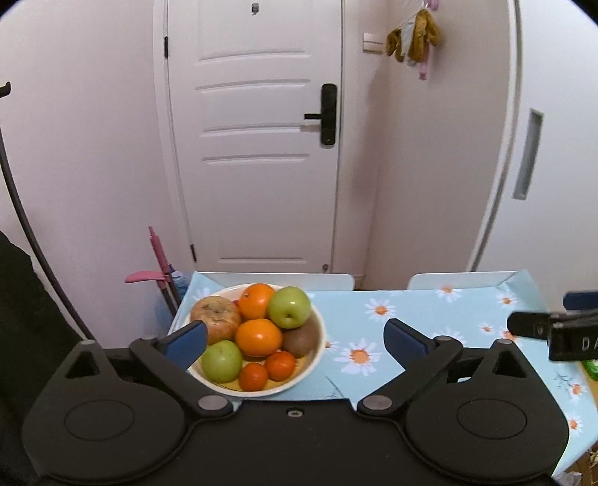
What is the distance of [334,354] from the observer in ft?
1.236

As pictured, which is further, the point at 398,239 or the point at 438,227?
the point at 398,239

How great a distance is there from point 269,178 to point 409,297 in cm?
96.5

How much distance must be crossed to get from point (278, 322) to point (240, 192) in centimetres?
106.5

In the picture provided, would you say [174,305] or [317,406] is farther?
[174,305]

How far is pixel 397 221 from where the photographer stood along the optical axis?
3.356 feet

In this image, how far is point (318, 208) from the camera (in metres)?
1.348

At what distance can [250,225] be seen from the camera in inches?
55.22

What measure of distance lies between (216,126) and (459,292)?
113.9 centimetres

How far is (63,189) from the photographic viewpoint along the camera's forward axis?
0.557 metres

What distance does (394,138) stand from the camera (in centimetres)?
98.0

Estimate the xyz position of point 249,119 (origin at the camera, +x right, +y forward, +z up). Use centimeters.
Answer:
(-20.3, 110.3, 61.1)

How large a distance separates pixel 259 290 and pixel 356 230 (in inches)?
43.80

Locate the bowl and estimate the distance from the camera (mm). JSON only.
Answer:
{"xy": [318, 329], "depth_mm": 376}

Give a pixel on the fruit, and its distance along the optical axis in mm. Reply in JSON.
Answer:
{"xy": [258, 329], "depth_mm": 339}

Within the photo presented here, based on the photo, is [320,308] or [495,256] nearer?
[320,308]

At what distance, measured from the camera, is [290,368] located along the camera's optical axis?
32.5 cm

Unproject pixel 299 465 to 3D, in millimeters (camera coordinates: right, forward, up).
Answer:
(1, 43, -39)

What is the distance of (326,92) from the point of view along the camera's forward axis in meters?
1.016
